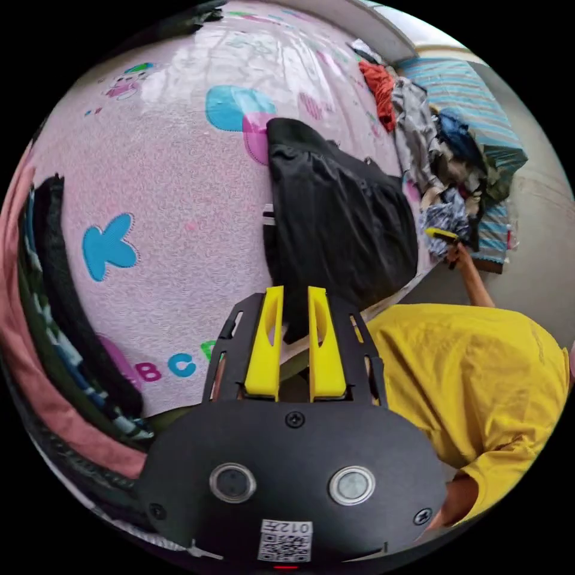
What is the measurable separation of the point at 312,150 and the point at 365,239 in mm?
236

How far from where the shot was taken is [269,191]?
28.9cm

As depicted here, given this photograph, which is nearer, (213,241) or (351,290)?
(213,241)

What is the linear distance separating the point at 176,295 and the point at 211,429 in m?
0.261

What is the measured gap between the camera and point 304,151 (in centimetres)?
27.8

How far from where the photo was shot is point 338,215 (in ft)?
0.997

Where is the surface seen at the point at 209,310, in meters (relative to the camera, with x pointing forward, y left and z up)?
(0.277, 0.140, -0.029)

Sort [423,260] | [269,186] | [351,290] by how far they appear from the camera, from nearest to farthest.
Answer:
[269,186], [351,290], [423,260]

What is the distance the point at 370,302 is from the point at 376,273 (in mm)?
77

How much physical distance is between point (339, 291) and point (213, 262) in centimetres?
25.2

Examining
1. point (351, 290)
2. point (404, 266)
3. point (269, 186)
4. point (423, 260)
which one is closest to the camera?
point (269, 186)

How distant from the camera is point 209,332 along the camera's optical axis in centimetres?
28.4

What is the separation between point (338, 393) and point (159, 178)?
34.3 cm

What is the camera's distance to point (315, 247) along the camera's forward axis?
302 millimetres

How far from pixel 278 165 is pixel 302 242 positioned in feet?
0.478

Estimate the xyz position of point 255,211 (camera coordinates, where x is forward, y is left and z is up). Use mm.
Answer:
(284, 62, 151)

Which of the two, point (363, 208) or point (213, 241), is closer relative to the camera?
point (213, 241)

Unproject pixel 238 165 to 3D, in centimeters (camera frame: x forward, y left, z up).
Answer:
(24.5, 9.3, 23.1)

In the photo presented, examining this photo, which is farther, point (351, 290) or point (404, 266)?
point (404, 266)

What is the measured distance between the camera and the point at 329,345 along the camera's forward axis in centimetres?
8.0

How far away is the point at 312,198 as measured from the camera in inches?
10.86

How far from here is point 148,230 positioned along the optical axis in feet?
0.642

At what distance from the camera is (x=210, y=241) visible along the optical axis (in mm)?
256
